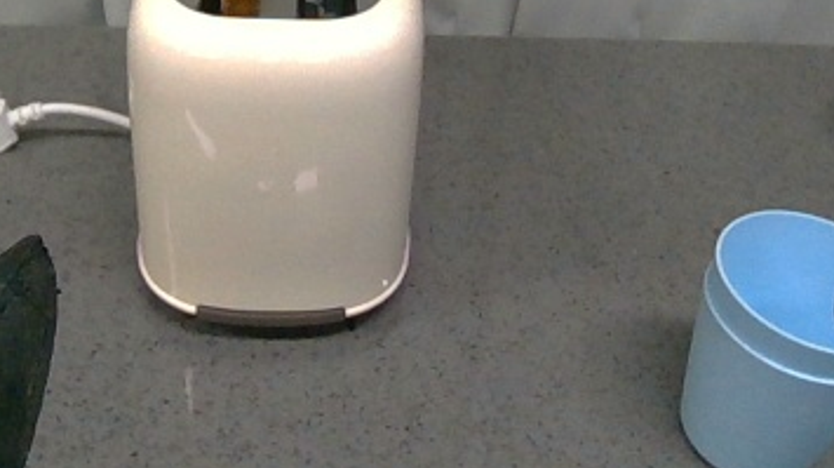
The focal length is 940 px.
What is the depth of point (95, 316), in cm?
45.9
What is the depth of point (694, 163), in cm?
59.1
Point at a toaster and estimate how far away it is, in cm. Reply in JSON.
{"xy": [273, 121], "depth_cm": 38.1}
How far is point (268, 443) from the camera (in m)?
0.404
